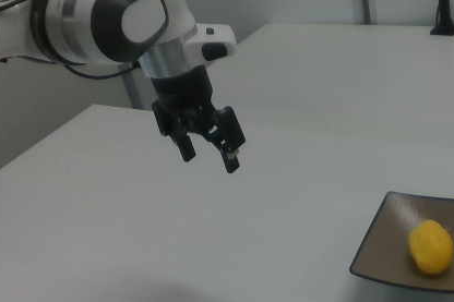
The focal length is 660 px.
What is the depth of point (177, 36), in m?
0.84
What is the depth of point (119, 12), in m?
0.74
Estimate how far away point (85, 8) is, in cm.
73.5
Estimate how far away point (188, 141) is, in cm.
100.7
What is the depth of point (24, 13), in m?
0.77
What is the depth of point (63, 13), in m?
0.75
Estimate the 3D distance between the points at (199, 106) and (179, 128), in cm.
6.9
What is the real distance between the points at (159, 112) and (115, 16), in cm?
25.2
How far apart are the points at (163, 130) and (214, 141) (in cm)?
10.9
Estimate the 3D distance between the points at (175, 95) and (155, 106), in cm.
9.2
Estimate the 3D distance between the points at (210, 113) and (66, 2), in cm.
24.2
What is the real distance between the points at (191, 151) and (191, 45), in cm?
21.2
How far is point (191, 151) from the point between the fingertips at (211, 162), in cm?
4.4
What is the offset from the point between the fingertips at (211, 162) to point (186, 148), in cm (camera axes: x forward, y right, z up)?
1.2, -4.0, 2.2
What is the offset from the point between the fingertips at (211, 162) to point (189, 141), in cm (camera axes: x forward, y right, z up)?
1.5, -3.5, 3.3
